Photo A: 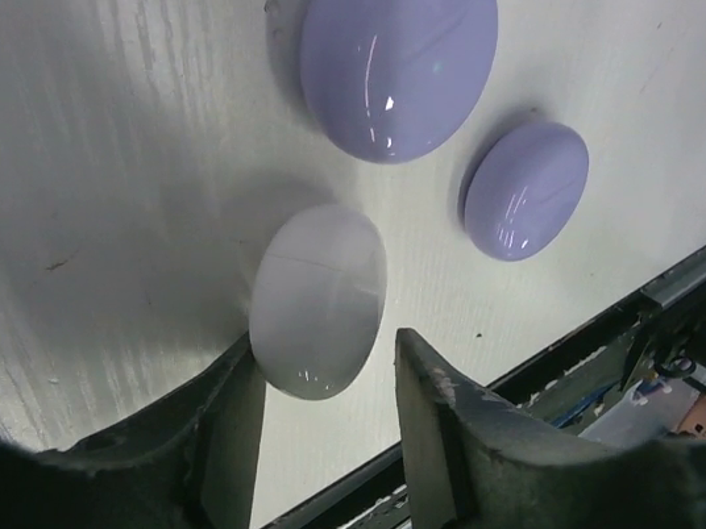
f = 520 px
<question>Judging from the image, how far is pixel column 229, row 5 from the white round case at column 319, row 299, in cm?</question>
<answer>6.1</answer>
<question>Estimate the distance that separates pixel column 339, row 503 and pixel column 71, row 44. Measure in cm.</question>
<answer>22.6</answer>
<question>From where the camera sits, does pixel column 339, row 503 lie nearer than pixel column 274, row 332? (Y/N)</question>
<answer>N</answer>
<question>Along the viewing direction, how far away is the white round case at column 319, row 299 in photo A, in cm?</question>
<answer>11.1</answer>
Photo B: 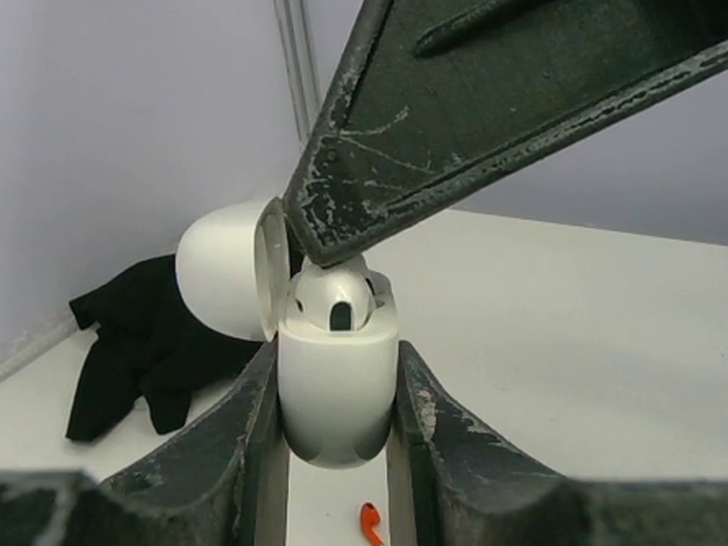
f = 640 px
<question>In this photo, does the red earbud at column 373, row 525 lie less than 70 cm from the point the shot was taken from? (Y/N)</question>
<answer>Y</answer>
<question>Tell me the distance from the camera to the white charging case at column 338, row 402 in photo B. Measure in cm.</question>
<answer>10.2</answer>
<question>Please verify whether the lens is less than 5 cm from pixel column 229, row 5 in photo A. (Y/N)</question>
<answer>N</answer>
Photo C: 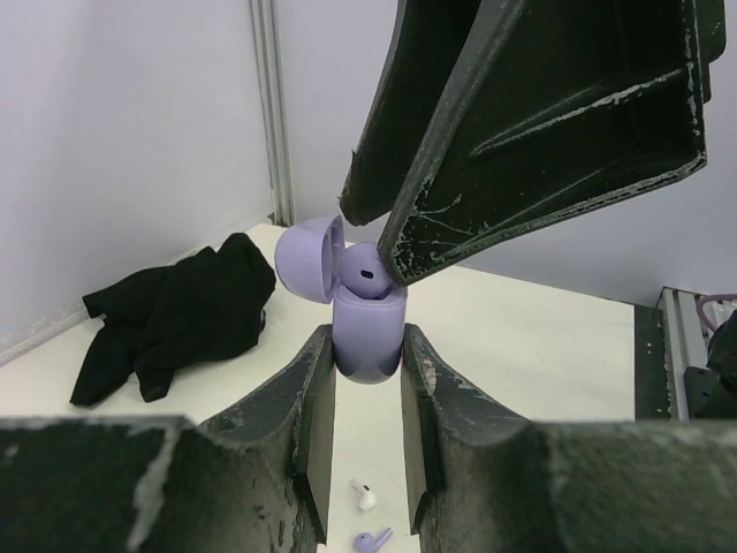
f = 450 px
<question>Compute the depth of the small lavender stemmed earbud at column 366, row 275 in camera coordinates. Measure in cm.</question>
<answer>12.4</answer>
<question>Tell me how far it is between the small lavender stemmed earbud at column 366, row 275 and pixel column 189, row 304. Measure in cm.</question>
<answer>46.7</answer>
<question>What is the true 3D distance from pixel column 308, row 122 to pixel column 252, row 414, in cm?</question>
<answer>86.3</answer>
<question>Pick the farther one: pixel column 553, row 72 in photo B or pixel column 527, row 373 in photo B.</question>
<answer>pixel column 527, row 373 in photo B</answer>
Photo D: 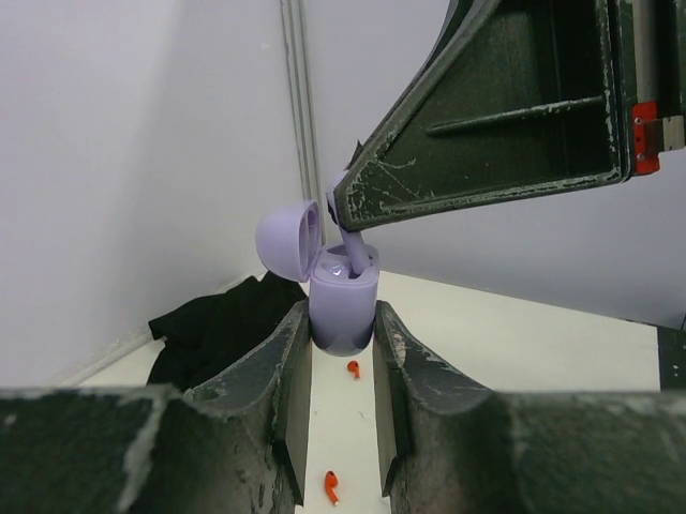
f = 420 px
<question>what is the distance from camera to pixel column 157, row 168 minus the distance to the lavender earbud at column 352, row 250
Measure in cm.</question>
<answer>53.1</answer>
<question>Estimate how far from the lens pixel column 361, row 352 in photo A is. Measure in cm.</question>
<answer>12.2</answer>
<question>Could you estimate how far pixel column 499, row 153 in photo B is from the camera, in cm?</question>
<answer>9.9</answer>
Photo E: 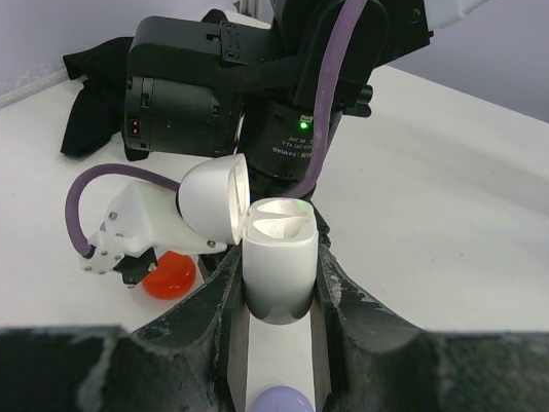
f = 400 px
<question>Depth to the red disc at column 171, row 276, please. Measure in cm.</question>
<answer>36.1</answer>
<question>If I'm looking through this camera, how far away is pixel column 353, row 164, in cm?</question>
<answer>51.5</answer>
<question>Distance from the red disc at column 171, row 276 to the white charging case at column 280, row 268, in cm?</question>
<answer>28.2</answer>
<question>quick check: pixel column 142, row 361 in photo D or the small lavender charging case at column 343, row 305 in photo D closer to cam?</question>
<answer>small lavender charging case at column 343, row 305 in photo D</answer>
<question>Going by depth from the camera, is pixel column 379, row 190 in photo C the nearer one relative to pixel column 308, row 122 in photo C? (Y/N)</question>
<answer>Y</answer>
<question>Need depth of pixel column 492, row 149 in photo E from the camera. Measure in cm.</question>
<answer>56.5</answer>
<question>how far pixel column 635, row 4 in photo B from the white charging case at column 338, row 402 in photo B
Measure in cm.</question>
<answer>7.7</answer>
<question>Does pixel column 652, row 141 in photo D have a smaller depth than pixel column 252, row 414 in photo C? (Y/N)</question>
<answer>N</answer>
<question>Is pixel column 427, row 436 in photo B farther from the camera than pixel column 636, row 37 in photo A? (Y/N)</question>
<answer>N</answer>
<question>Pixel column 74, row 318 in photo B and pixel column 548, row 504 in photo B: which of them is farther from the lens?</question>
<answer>pixel column 74, row 318 in photo B</answer>
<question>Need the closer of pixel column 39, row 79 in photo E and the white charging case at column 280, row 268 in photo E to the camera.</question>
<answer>white charging case at column 280, row 268 in photo E</answer>
